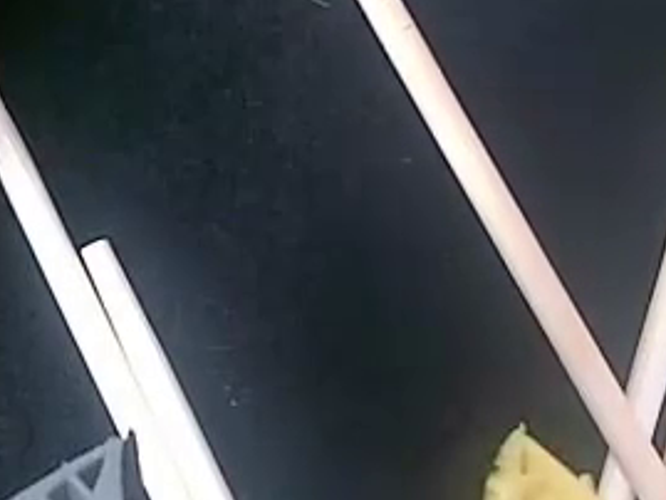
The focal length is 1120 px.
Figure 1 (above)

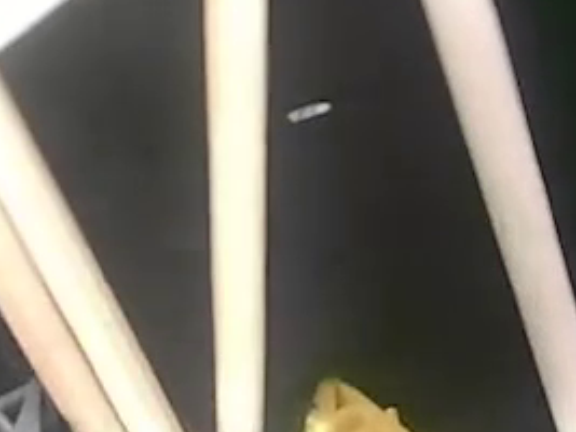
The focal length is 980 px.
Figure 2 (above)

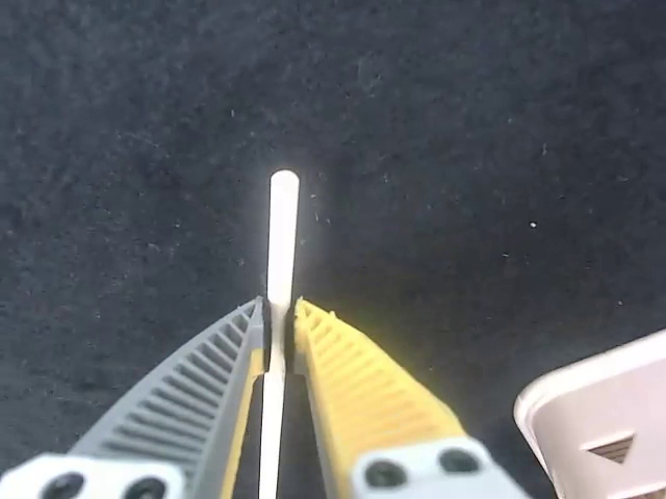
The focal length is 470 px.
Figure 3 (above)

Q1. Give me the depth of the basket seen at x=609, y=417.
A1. Around 14.4cm.

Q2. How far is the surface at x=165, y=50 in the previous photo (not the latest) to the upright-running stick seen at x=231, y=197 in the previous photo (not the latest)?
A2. Approximately 1.9cm.

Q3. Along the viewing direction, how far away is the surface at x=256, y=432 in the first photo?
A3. It's roughly 17.2cm from the lens.

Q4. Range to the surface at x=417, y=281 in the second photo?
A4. The depth is 11.9cm.

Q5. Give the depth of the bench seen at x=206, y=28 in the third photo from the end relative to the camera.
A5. Roughly 17.7cm from the viewpoint.

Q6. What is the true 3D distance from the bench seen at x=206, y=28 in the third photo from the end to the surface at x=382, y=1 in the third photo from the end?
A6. Estimated: 2.7cm.

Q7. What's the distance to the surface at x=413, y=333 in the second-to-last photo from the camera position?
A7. Roughly 12.3cm from the viewpoint.

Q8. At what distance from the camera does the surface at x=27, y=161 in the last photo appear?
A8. Close to 12.4cm.

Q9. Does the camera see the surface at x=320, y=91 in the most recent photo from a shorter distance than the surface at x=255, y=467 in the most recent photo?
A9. Yes.

